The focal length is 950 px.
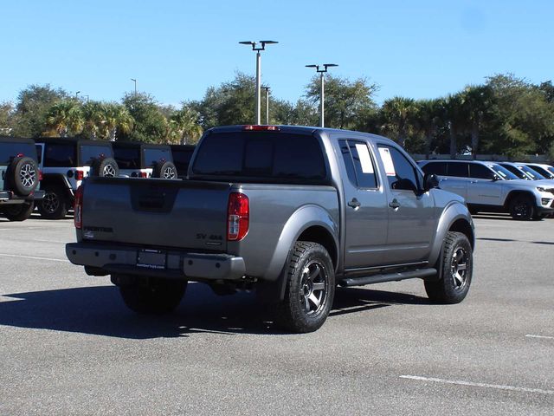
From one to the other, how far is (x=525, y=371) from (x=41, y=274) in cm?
735

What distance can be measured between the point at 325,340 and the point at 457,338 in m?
1.24

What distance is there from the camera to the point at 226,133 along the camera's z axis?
32.8 feet

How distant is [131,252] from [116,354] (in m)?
1.15

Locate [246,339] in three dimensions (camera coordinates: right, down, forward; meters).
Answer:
(-0.27, 1.16, 8.40)

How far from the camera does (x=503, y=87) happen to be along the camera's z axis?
64250 mm

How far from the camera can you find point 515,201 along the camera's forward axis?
29703mm

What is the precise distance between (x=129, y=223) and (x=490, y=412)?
3.90 m

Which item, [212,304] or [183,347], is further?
[212,304]

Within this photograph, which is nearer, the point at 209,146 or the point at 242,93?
the point at 209,146

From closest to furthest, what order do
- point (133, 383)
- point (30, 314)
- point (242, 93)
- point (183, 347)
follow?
point (133, 383)
point (183, 347)
point (30, 314)
point (242, 93)

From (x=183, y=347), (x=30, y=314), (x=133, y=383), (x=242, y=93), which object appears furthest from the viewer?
(x=242, y=93)

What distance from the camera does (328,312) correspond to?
8945 millimetres

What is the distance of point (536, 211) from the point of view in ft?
96.2

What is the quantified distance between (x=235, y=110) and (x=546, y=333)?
5456cm

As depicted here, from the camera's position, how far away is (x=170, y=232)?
27.3ft

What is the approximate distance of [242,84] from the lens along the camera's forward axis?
64.2 metres

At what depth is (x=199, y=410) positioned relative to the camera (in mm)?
5922

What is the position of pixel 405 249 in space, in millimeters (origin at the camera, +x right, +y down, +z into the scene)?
(1385, 443, 10234)

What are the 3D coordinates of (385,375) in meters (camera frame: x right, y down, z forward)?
(0.80, 1.23, 7.00)

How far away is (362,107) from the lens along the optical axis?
69188 millimetres

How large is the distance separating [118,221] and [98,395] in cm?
265

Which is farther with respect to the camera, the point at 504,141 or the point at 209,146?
the point at 504,141
